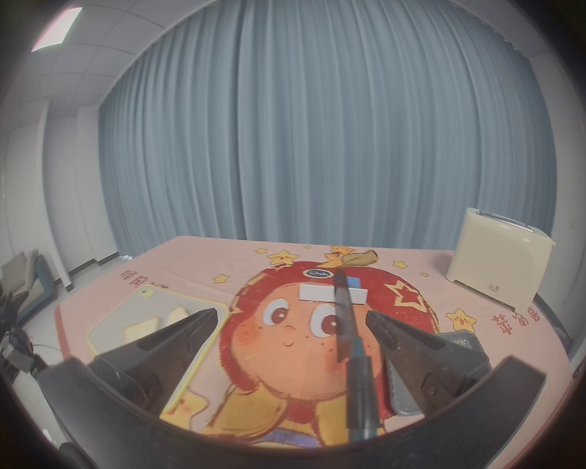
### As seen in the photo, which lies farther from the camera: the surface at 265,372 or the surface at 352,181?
The surface at 352,181.

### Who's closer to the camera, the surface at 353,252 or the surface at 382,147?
The surface at 353,252.

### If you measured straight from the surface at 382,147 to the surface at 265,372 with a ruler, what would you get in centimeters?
101.7 cm.

